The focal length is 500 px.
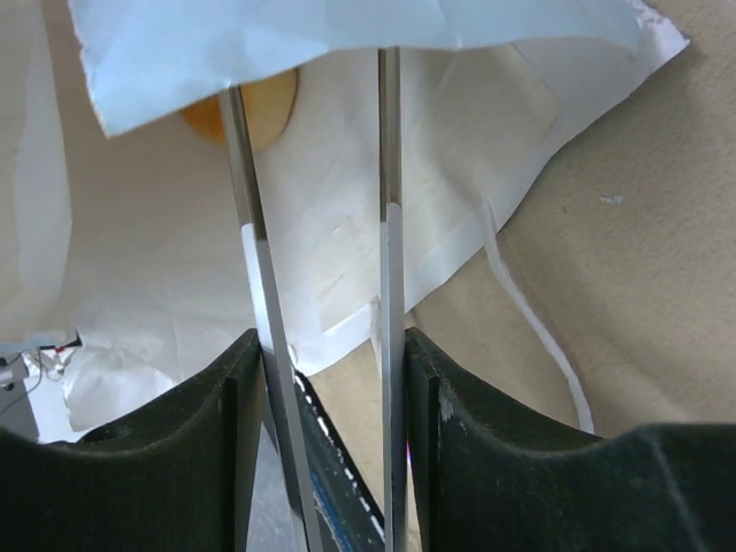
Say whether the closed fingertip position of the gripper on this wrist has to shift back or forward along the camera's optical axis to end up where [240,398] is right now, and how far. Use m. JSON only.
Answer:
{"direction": "back", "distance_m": 0.049}

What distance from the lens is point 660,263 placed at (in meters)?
0.127

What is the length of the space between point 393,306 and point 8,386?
1317 mm

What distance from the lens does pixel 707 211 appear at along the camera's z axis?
115 mm

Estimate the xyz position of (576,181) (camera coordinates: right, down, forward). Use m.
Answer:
(0.057, -0.026, 0.140)

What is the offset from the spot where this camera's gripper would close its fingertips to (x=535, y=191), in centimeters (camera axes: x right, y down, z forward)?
(6.0, -4.3, 0.3)

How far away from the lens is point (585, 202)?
0.458 ft

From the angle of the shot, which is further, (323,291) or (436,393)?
(323,291)

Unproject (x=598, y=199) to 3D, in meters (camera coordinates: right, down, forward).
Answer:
(0.061, -0.020, 0.136)

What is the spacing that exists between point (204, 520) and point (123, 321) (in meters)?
0.176

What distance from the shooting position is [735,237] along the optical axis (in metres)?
0.112

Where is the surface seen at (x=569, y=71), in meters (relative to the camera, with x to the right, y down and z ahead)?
(0.052, -0.053, 0.131)

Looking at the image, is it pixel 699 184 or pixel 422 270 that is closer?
pixel 699 184

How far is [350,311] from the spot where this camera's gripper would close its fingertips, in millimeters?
111

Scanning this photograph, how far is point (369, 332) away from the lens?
25.5cm

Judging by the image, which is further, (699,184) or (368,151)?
(368,151)

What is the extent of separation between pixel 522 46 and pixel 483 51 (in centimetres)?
1.4

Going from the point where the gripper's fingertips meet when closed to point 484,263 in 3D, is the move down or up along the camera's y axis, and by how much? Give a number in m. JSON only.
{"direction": "up", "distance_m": 0.022}

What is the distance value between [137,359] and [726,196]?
225mm

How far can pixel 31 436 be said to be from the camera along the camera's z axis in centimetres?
121.0

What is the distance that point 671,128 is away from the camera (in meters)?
0.117

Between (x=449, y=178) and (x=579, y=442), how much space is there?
121 mm

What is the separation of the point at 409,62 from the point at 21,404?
134.4 centimetres

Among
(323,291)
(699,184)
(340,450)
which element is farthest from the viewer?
(340,450)

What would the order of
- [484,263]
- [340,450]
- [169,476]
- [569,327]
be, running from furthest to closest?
[340,450], [484,263], [569,327], [169,476]

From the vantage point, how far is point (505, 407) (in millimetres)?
87

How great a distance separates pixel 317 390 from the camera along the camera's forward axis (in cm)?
33.2
